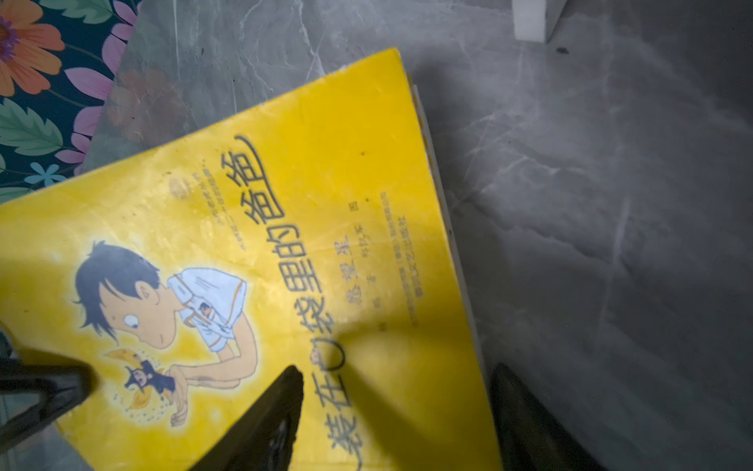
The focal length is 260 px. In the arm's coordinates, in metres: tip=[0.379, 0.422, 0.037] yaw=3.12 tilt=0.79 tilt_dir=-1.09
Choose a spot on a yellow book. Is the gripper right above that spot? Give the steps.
Yellow book: at (252, 251)
Going straight down, the gripper lands at: (390, 378)
Error right in the picture ≈ -0.054 m
Error up in the picture ≈ 0.044 m
Picture right, in the arm's axes = (cos(yaw), sin(yaw)) = (cos(3.12), sin(3.12)) = (-1.000, 0.022)
Picture up, in the arm's axes = (-sin(yaw), cos(yaw)) = (-0.022, -1.000)
Move = error right × picture right + error up × picture up = -0.054 × (-1.000, 0.022) + 0.044 × (-0.022, -1.000) = (0.053, -0.045) m
Target = tip + move = (0.379, 0.422) + (0.053, -0.045) = (0.432, 0.377) m
Distance to move = √(0.053² + (-0.045)²) = 0.070 m
Lined up (within 0.02 m)? 0.070 ≥ 0.02, so no
